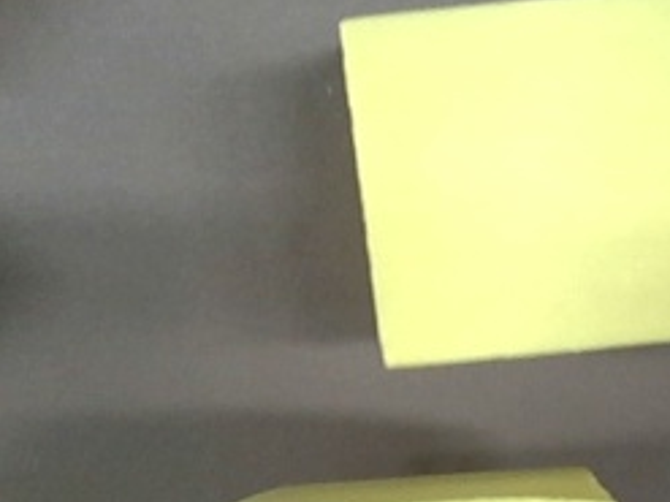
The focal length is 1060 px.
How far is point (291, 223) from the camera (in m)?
0.23
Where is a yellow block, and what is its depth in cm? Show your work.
Pixel: (543, 142)
Endpoints: (532, 0), (567, 352)
Size in pixels = √((567 - 532)² + (352 - 0)²) = 354 px
Physical size ≈ 5.9 cm
Depth = focal length × physical size / size in pixels = 1060 × 5.9 / 354 = 17.7 cm
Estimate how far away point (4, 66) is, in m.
0.23
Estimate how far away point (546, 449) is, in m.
0.25
